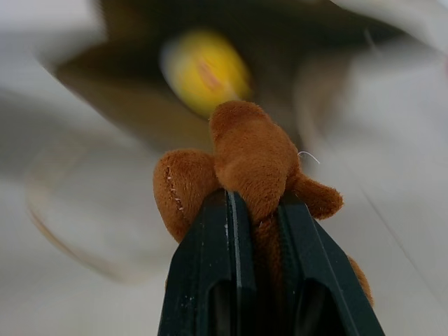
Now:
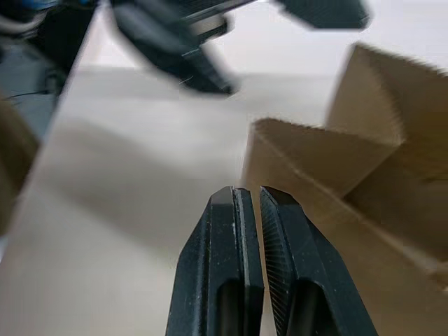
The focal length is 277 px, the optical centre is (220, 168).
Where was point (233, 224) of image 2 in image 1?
on the gripper
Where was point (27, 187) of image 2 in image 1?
out of view
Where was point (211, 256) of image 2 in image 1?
on the gripper
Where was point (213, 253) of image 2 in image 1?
on the gripper
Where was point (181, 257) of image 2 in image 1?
on the gripper
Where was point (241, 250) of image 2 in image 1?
on the gripper
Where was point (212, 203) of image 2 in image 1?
on the gripper
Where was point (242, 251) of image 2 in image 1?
on the gripper
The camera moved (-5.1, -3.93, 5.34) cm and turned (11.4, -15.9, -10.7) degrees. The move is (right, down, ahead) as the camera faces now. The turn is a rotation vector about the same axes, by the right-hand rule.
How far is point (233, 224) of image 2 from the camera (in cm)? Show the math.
In image 1: it moves with the camera, so can't triangulate
Estimated depth ~ 6.9 cm
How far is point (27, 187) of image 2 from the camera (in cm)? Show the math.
In image 1: out of view, so can't triangulate
Estimated depth ~ 23.7 cm
